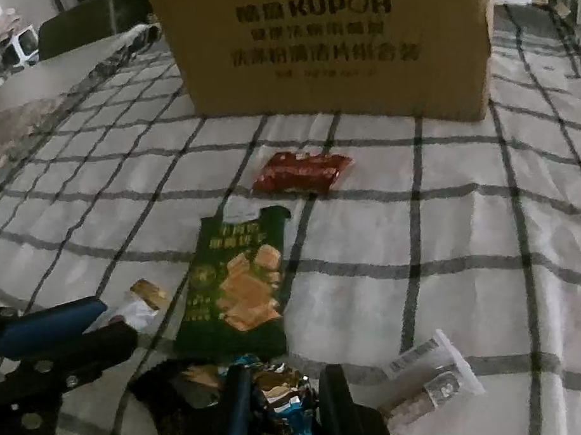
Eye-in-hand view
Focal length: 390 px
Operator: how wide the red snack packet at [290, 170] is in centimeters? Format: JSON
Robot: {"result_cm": 2.3}
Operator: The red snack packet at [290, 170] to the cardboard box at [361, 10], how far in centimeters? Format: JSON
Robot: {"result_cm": 11.3}
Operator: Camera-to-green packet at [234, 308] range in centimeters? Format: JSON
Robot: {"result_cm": 17.3}
